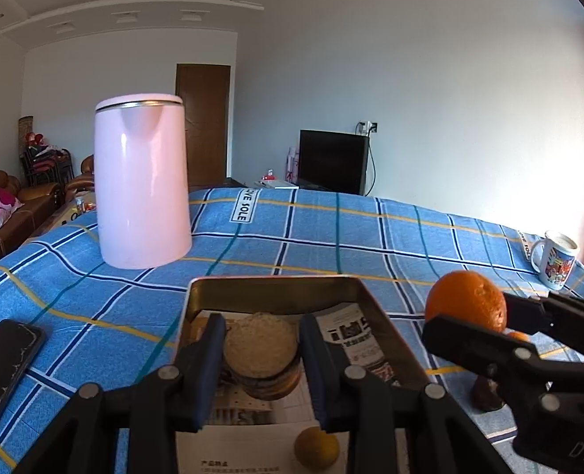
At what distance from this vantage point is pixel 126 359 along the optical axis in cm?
16.2

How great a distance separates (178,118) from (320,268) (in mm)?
263

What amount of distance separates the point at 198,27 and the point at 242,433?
478.7 cm

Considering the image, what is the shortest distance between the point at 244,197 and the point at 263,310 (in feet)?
0.87

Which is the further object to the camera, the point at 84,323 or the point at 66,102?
the point at 66,102

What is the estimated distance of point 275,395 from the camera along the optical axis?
0.355 feet

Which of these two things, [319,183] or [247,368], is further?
[319,183]

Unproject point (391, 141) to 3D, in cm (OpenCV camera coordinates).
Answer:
(65.1, -61.4, 158.8)

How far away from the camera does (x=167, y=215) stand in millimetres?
309

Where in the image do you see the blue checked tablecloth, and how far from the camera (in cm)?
[314,234], 41.9 cm

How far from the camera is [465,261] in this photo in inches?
15.97

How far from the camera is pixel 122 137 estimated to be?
0.795 ft

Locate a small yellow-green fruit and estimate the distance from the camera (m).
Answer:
(317,448), 0.110 m

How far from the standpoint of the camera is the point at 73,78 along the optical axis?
2.44 m

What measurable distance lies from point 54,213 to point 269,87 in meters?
2.65

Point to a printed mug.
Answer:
(557,261)

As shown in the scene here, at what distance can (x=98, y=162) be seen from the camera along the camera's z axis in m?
0.25

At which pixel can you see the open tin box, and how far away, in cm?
(270, 289), 23.1 cm

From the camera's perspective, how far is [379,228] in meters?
0.44

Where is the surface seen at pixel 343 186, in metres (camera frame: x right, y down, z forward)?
(0.354, -0.348, 1.805)

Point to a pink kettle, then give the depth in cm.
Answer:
(142, 181), 27.2 cm

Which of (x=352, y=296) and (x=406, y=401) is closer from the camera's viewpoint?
(x=406, y=401)
